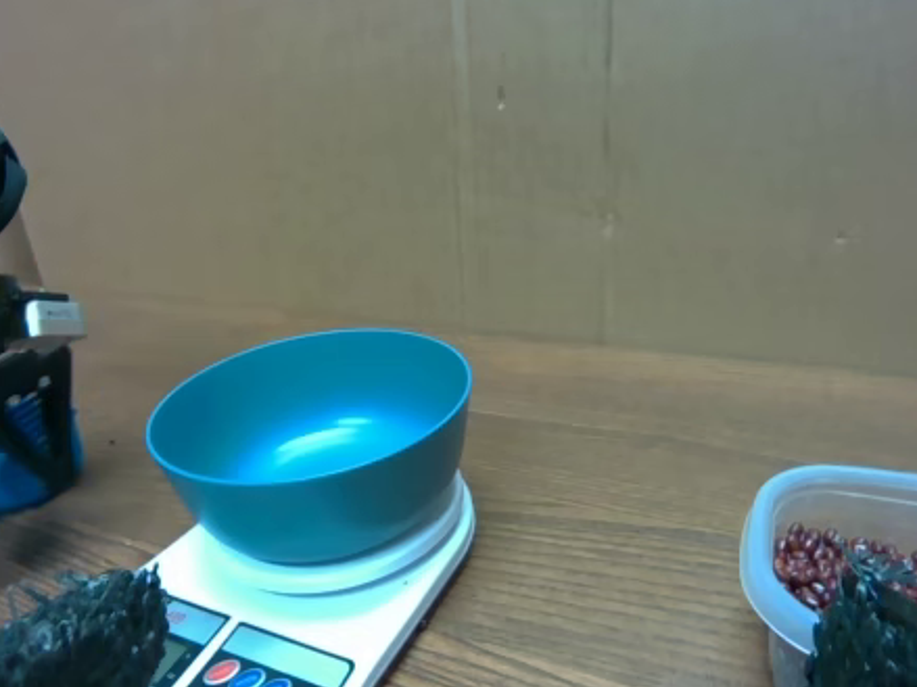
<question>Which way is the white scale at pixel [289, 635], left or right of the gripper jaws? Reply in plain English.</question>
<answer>Confirmed: left.</answer>
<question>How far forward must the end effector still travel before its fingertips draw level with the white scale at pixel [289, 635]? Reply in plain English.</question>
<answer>About 15.7 centimetres along the axis.</answer>
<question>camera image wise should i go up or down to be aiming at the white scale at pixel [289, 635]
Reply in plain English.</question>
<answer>Nudge it down.</answer>
